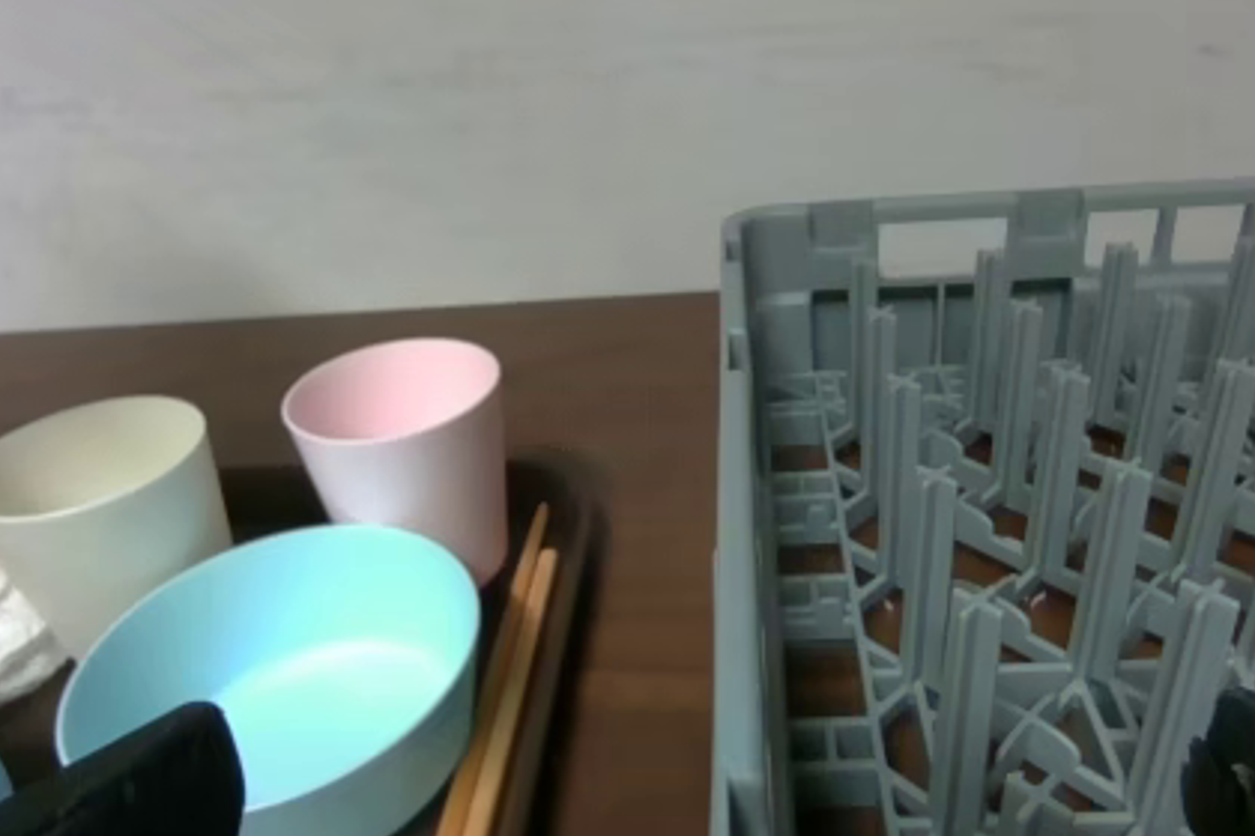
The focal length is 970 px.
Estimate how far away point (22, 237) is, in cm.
62.4
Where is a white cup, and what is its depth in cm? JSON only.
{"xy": [106, 512], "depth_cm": 29.7}
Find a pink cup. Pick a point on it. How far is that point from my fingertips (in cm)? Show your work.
Where the fingertips would meet: pixel (697, 785), depth ≈ 9.5 cm
Pink cup: pixel (431, 383), depth ≈ 37.5 cm
Forward = object depth − fingertip depth = 37.5 − 9.5 = 28.0 cm
Right of the fingertips ≈ -10.3 cm
Down from the fingertips ≈ -5.2 cm
Straight-line distance = √(forward² + right² + down²) = √(28.0² + (-10.3)² + (-5.2)²) = 30.3 cm
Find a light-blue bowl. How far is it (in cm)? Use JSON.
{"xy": [306, 631], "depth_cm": 33.4}
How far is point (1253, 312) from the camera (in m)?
0.400
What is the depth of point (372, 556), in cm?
32.9
